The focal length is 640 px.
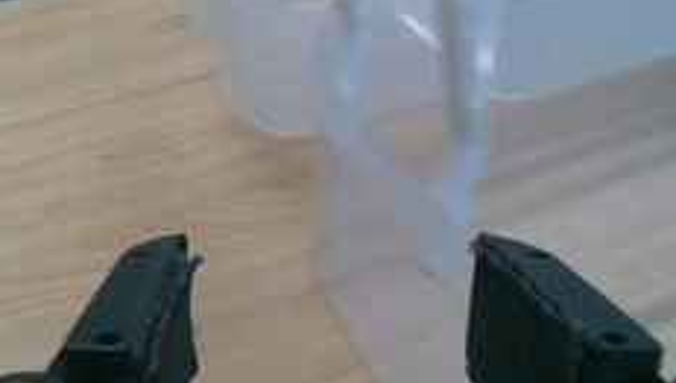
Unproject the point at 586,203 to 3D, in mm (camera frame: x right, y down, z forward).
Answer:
(118, 7, 321)

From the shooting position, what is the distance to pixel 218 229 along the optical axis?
0.289 metres

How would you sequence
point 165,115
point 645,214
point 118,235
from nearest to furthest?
point 118,235
point 645,214
point 165,115

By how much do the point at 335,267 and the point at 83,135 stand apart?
0.510 ft

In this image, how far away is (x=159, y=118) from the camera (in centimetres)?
34.2

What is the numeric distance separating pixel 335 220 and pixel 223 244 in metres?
0.053

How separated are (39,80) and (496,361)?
0.339 m

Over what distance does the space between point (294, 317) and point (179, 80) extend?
0.576 feet

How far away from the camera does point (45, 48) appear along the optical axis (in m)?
0.379

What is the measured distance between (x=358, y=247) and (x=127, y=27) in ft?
0.738

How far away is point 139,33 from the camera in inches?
15.65

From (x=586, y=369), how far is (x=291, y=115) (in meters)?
0.267

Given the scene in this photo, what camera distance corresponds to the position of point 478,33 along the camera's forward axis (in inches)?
6.18

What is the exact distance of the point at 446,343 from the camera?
255 mm

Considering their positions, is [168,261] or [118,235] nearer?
[168,261]

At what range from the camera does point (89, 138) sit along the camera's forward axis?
12.80 inches

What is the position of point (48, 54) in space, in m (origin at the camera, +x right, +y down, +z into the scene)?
(-0.176, -0.084, 0.376)

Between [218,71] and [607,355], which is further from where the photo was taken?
[218,71]

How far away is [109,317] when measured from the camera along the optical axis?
0.075 m

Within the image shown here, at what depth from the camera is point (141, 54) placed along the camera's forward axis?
38.3cm

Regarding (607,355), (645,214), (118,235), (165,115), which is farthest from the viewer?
(165,115)

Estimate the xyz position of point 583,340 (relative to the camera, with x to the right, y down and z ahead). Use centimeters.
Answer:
(2.8, 1.7, 7.5)

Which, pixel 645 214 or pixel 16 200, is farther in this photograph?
pixel 645 214
